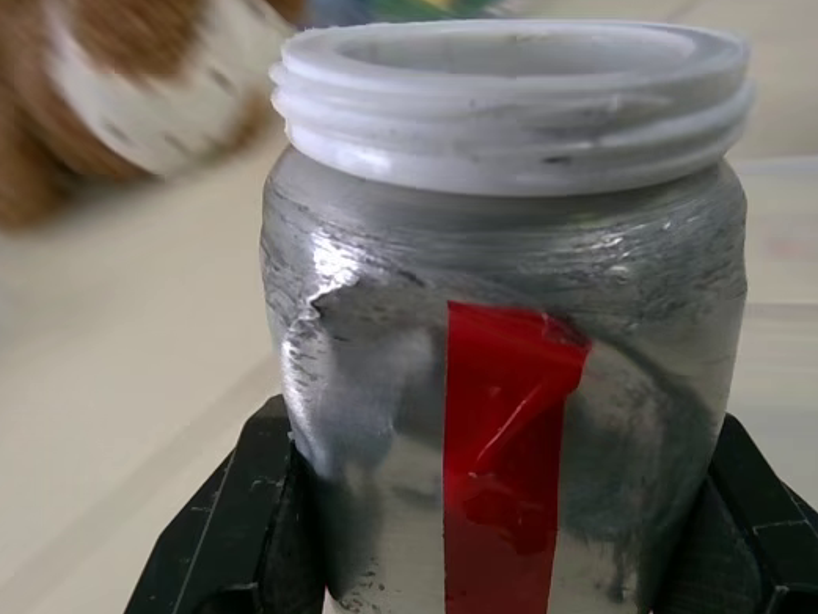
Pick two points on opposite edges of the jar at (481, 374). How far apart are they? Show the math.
Physical size ~ 4.6 cm
Edge pixels: (282, 370), (731, 379)
Apparent size = sqrt((731 - 282)**2 + (379 - 370)**2) = 449 px
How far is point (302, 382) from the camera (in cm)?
6.3
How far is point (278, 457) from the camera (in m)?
0.070
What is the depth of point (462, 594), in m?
0.067
